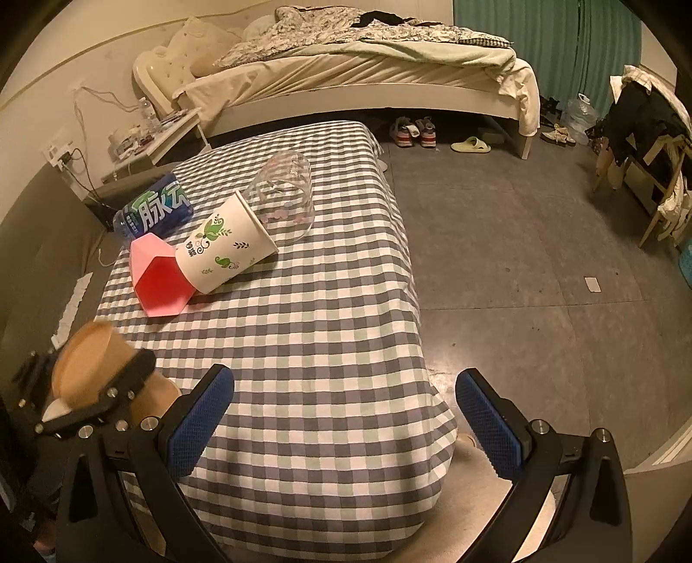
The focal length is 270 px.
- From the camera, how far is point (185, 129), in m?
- Close to 0.928 m.
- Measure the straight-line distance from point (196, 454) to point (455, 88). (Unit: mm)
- That's roughly 1447 mm.
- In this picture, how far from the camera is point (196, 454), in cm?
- Point (196, 454) sits about 6.6 cm away.
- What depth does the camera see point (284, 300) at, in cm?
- Approximately 22.3 cm.
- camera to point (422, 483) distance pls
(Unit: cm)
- Looks like 13.3 cm.
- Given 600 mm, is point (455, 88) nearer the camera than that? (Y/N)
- N
